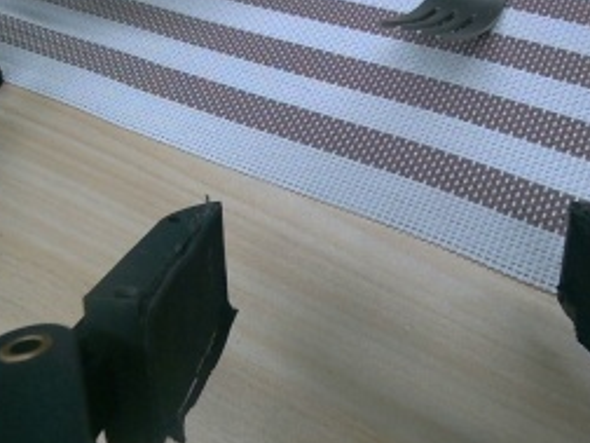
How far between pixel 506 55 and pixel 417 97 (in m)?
0.030

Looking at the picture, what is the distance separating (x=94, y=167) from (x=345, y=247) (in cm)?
8.4

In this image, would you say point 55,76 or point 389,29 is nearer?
point 389,29

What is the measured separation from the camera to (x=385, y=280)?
124mm

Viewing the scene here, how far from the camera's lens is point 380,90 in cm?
14.8

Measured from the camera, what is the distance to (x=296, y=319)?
126 mm

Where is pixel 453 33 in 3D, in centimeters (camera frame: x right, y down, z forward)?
(4.7, -5.6, 14.5)

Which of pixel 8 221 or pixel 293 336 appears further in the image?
pixel 8 221

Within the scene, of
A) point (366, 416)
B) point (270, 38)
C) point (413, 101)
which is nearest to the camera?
point (366, 416)

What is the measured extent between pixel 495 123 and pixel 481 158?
1.2 centimetres

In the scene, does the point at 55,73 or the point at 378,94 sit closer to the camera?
the point at 378,94

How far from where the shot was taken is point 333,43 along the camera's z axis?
6.34 inches

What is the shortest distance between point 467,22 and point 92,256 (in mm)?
128

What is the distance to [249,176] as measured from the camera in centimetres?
14.7

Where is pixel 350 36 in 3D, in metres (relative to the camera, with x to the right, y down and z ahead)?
(0.018, -0.060, 0.161)

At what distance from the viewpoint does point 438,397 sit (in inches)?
4.32

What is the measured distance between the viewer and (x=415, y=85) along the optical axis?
0.479 feet

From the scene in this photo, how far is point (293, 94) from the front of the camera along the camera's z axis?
15.6 centimetres

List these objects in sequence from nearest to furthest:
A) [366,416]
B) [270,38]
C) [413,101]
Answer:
[366,416]
[413,101]
[270,38]

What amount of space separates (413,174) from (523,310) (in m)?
0.044

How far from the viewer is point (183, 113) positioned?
16.3cm

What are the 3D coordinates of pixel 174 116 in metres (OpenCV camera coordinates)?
(-0.038, -0.033, 0.164)

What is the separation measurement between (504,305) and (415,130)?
54 millimetres
